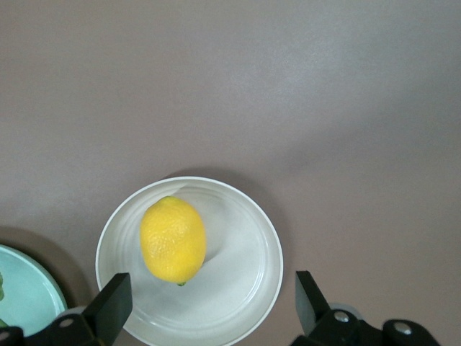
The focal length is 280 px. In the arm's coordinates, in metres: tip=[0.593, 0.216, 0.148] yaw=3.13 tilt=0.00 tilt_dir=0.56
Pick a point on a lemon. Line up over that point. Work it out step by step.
Lemon: pixel (171, 230)
Where the gripper would land: (221, 213)
Offset right in the picture ≈ -0.043 m
Offset up in the picture ≈ -0.001 m
Picture right, in the arm's axes = (cos(yaw), sin(yaw)) = (cos(3.13), sin(3.13)) = (-1.000, 0.012)
Picture up, in the arm's axes = (-sin(yaw), cos(yaw)) = (-0.012, -1.000)
Move = offset right * picture right + offset up * picture up = -0.043 * (-1.000, 0.012) + (-0.001) * (-0.012, -1.000) = (0.043, 0.000) m
Target = tip + move = (0.593, 0.216) + (0.043, 0.000) = (0.636, 0.216) m
Length of the move = sqrt(0.043^2 + 0.000^2) = 0.043 m
Lined up before moving (within 0.02 m)? 0.043 >= 0.02, so no
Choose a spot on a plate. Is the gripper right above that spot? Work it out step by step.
Plate: pixel (227, 299)
Where the gripper would land: (221, 213)
Offset right in the picture ≈ 0.006 m
Offset up in the picture ≈ -0.100 m
Picture right, in the arm's axes = (cos(yaw), sin(yaw)) = (cos(3.13), sin(3.13)) = (-1.000, 0.012)
Picture up, in the arm's axes = (-sin(yaw), cos(yaw)) = (-0.012, -1.000)
Move = offset right * picture right + offset up * picture up = 0.006 * (-1.000, 0.012) + (-0.100) * (-0.012, -1.000) = (-0.005, 0.100) m
Target = tip + move = (0.593, 0.216) + (-0.005, 0.100) = (0.588, 0.316) m
Length of the move = sqrt((-0.005)^2 + 0.100^2) = 0.100 m
Lined up (within 0.02 m)? 0.100 >= 0.02, so no
